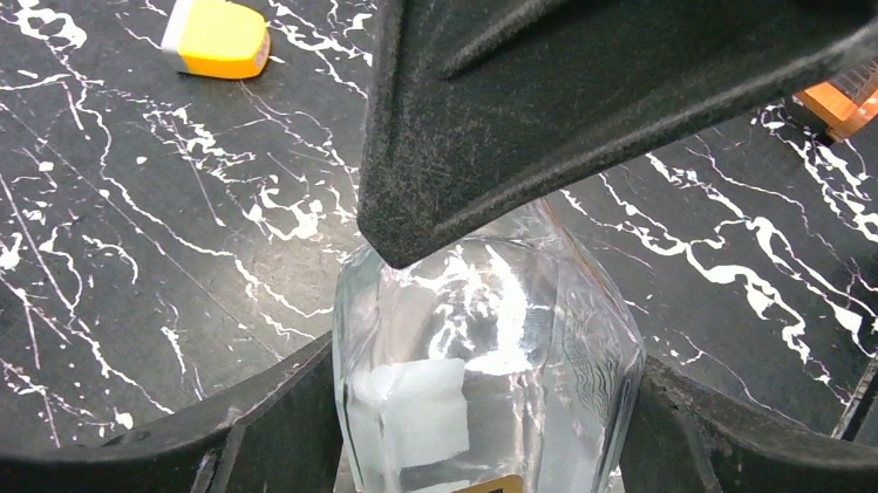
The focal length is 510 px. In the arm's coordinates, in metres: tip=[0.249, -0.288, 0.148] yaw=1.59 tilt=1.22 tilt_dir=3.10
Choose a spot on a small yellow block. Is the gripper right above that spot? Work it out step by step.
Small yellow block: at (216, 38)
Spot straight below the gripper: (479, 346)
Gap right in the image: about -0.145 m
Gap up in the image: about 0.205 m
Image right, in the arm's axes = (cos(yaw), sin(yaw)) = (cos(1.59), sin(1.59)) = (-0.019, 1.000)
Image up, in the arm's axes = (-sin(yaw), cos(yaw)) = (-1.000, -0.019)
Move = gap right * image right + gap up * image up = -0.145 * (-0.019, 1.000) + 0.205 * (-1.000, -0.019) = (-0.202, -0.149) m
Goal = tip + move = (0.249, -0.288) + (-0.202, -0.149) = (0.047, -0.437) m
Distance to move = sqrt((-0.202)^2 + (-0.149)^2) = 0.251 m
Lined up (within 0.02 m)? 0.251 >= 0.02, so no
